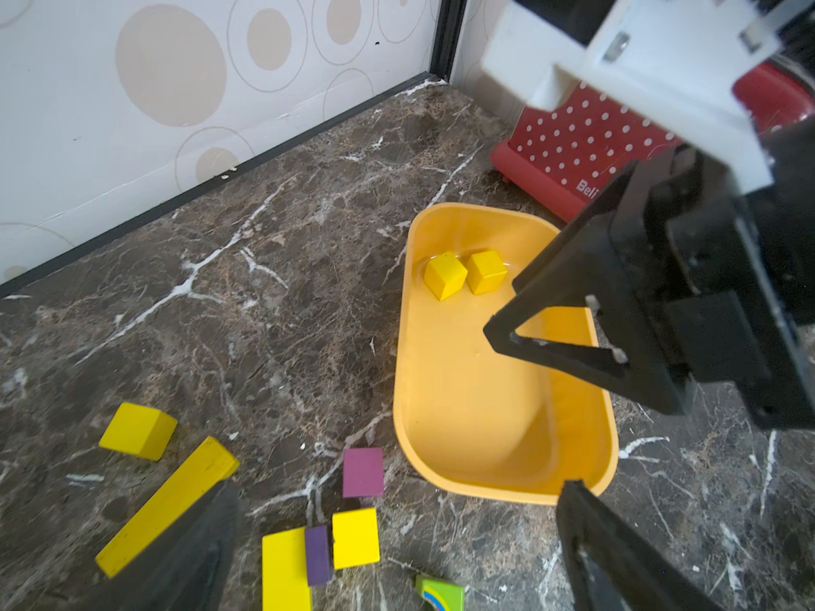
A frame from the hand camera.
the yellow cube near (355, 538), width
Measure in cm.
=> 3.0
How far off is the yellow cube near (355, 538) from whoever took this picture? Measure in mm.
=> 231
